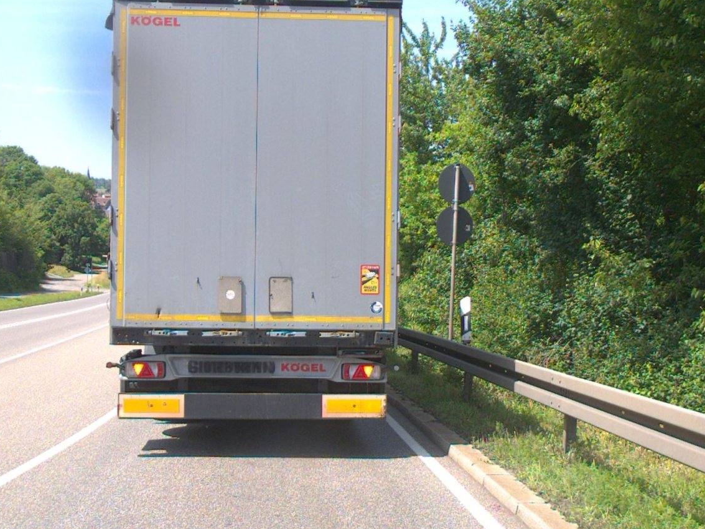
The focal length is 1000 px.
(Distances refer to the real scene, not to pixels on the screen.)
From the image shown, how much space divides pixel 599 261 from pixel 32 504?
37.2 feet

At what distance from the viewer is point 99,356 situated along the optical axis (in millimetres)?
20310

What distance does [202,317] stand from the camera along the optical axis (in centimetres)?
869

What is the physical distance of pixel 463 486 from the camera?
25.4 ft

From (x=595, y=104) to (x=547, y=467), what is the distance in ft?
22.3

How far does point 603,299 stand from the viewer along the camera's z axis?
593 inches

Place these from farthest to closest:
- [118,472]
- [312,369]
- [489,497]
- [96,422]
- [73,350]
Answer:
[73,350], [96,422], [312,369], [118,472], [489,497]

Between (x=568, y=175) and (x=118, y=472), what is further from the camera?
(x=568, y=175)

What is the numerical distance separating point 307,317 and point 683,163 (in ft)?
21.8

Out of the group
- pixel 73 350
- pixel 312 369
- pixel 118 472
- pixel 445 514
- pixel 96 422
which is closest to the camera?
pixel 445 514

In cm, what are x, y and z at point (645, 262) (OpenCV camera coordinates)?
(388, -3, 1355)

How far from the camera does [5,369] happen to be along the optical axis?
17.1m

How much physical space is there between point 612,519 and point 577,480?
3.32 ft

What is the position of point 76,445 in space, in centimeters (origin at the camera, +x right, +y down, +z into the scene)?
(-258, 162, 926)

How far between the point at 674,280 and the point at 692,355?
1515mm

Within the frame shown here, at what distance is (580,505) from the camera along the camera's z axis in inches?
258

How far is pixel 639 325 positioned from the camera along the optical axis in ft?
48.6

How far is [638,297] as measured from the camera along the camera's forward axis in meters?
13.5

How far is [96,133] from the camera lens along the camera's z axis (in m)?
8.43

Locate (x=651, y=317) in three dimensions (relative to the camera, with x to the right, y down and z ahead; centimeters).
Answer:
(442, 75, 1508)

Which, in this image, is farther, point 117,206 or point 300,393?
point 300,393

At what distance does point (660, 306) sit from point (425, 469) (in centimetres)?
746

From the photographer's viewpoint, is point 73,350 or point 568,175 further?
point 73,350
